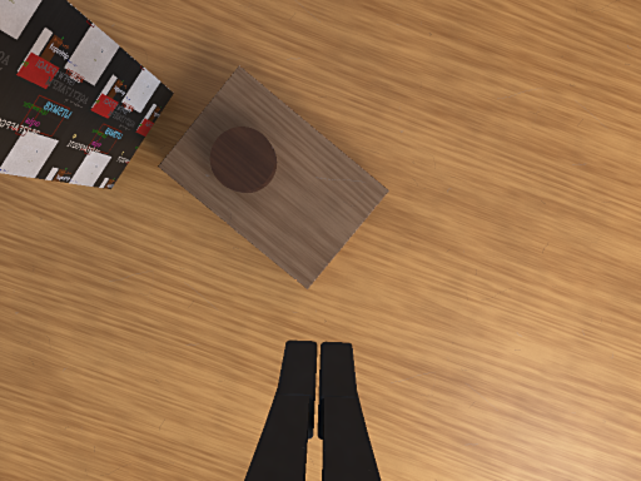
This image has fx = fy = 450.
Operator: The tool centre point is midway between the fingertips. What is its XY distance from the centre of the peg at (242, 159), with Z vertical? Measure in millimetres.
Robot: 91 mm
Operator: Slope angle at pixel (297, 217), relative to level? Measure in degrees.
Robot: 0 deg
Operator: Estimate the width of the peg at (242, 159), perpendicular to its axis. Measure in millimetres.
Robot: 36 mm
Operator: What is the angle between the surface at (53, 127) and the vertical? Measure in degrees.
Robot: 0 deg
